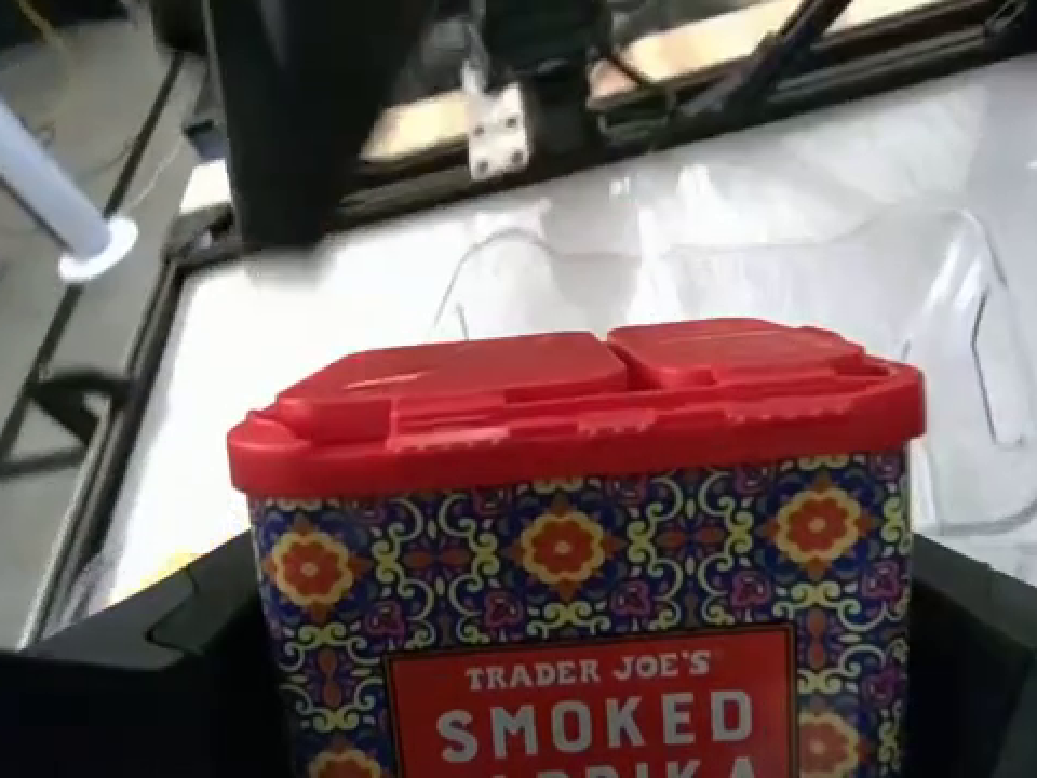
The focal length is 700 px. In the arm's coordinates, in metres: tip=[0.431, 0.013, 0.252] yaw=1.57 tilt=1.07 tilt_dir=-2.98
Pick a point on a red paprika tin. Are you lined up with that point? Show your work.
Red paprika tin: pixel (582, 539)
Where the gripper would land if lowered vertically: (572, 517)
Offset right in the image ≈ 0.009 m
Offset up in the image ≈ -0.026 m
Image right, in the arm's axes = (cos(yaw), sin(yaw)) = (cos(1.57), sin(1.57)) = (0.001, 1.000)
Image up, in the arm's axes = (-sin(yaw), cos(yaw)) = (-1.000, 0.001)
Move = offset right * image right + offset up * image up = 0.009 * (0.001, 1.000) + (-0.026) * (-1.000, 0.001) = (0.026, 0.009) m
New position = tip + move = (0.431, 0.013) + (0.026, 0.009) = (0.457, 0.022) m
Distance to move = sqrt(0.026^2 + 0.009^2) = 0.028 m
Lined up (within 0.02 m)? 0.028 >= 0.02, so no
